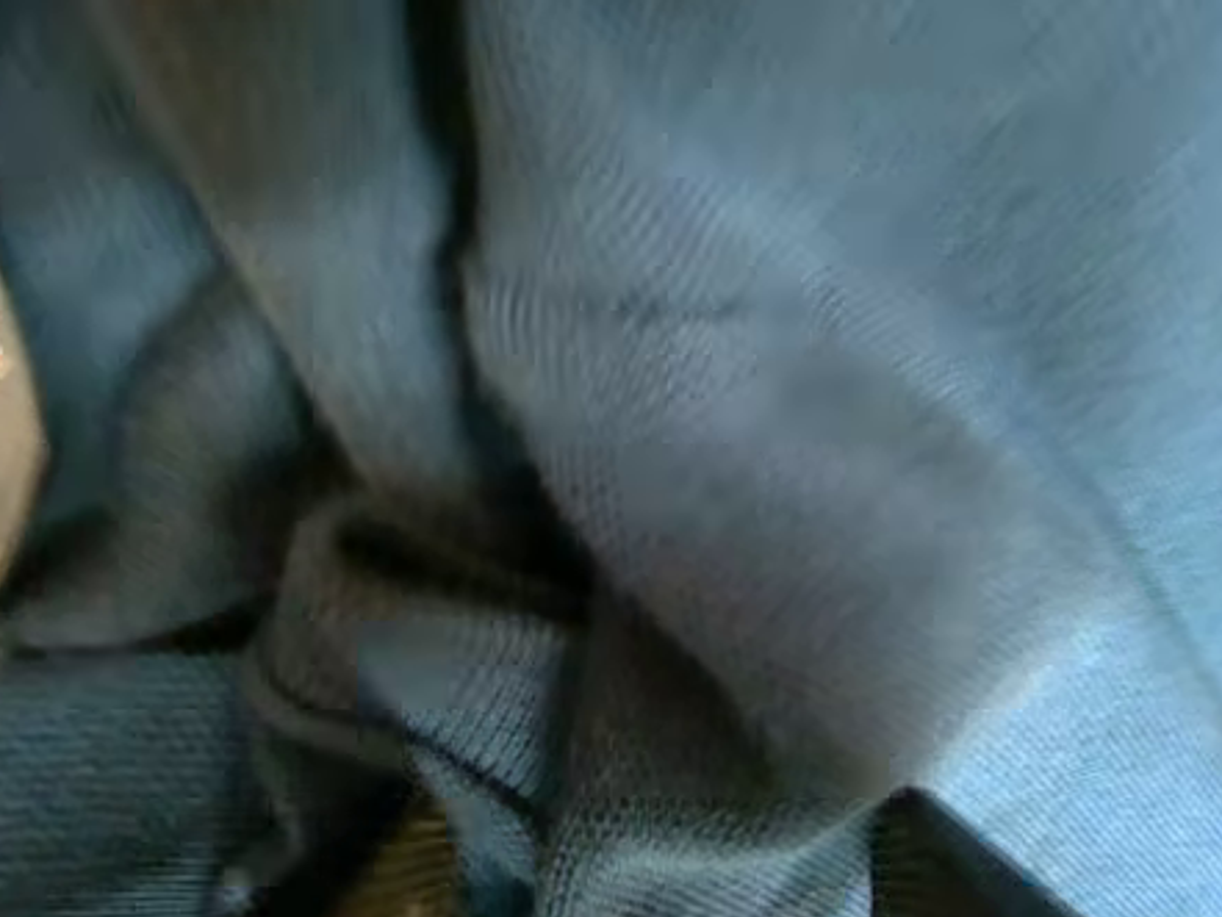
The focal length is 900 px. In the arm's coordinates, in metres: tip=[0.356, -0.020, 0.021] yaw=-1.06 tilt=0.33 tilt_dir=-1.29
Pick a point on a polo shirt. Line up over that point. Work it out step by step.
Polo shirt: pixel (946, 361)
Spot straight below the gripper: (662, 819)
Error right in the picture ≈ 0.040 m
Error up in the picture ≈ 0.039 m
Picture right, in the arm's axes = (cos(yaw), sin(yaw)) = (cos(-1.06), sin(-1.06)) = (0.489, -0.872)
Picture up, in the arm's axes = (-sin(yaw), cos(yaw)) = (0.872, 0.489)
Move = error right × picture right + error up × picture up = 0.040 × (0.489, -0.872) + 0.039 × (0.872, 0.489) = (0.054, -0.016) m
Target = tip + move = (0.356, -0.020) + (0.054, -0.016) = (0.410, -0.036) m
Length of the move = √(0.054² + (-0.016)²) = 0.056 m
Lined up to begin with (within 0.02 m)? 0.056 ≥ 0.02, so no
